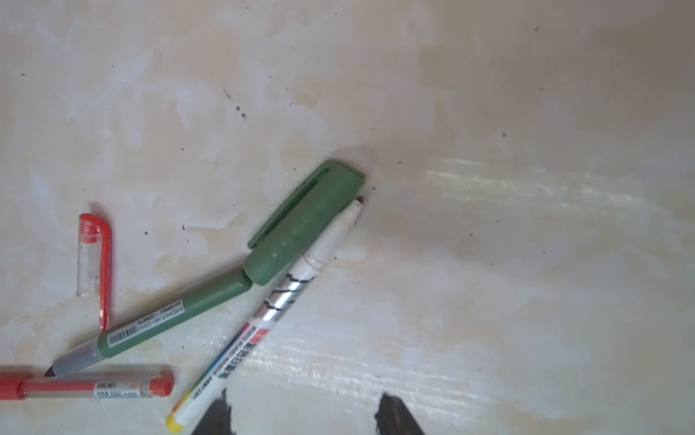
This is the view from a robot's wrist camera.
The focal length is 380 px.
distance from camera to the green cap at x=304, y=221 ... 147 mm.
line length the red pen at x=64, y=387 to the green cap at x=304, y=221 ... 149 mm.
depth at the red pen at x=64, y=387 ... 178 mm.
the surface at x=588, y=49 / the surface at x=187, y=320 distance ... 183 mm.
camera range to the surface at x=624, y=138 ... 138 mm.
depth of the surface at x=187, y=320 ... 170 mm.
nearer of the surface at x=588, y=49 and the surface at x=228, y=153 ... The surface at x=588, y=49.
